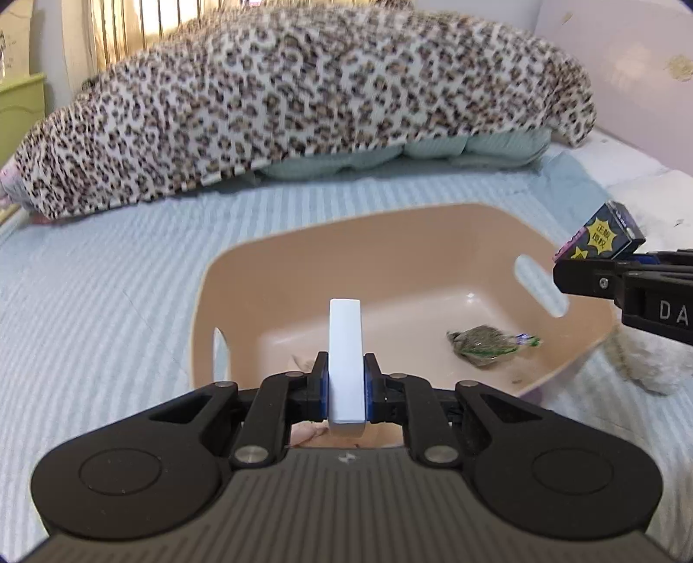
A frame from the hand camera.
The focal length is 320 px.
<question>Between the surface at (x=326, y=314) and the leopard-print blanket near (x=302, y=95), what's closest to the camera? Answer in a sentence. Write skip for anything that's not in the picture.</question>
<answer>Of the surface at (x=326, y=314) and the leopard-print blanket near (x=302, y=95), the lower depth value goes to the surface at (x=326, y=314).</answer>
<question>Find a peach plastic basket. Give the pixel, then the depth in inches. Write skip for anything that's not in the picture.</question>
<answer>(x=243, y=269), 11.0 inches</answer>
<question>Find the small green-grey packet and give the pixel. Write skip for anything that's not in the picture.</question>
<answer>(x=487, y=341)</answer>
<question>Of the white block and the surface at (x=465, y=135), which lies nearer to the camera? Answer in a sentence. Write skip for anything that's not in the picture.</question>
<answer>Of the white block and the surface at (x=465, y=135), nearest the camera position is the white block.</answer>
